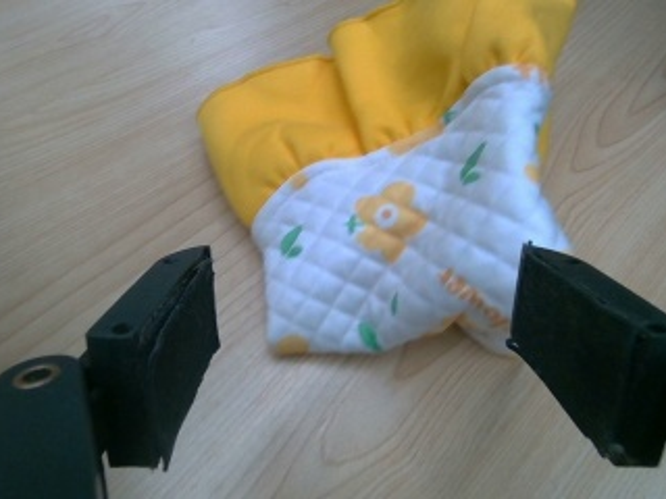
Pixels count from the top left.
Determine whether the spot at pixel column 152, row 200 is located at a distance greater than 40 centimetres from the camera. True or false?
false
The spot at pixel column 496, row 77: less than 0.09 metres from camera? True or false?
false
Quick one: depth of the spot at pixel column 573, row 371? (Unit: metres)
Depth: 0.082 metres.
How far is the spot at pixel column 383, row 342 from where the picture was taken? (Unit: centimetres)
That's 17.3 centimetres.
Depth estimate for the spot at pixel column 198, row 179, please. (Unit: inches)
About 8.7 inches from the camera.
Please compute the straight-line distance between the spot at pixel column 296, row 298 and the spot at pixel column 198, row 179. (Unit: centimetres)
That's roughly 8.7 centimetres.
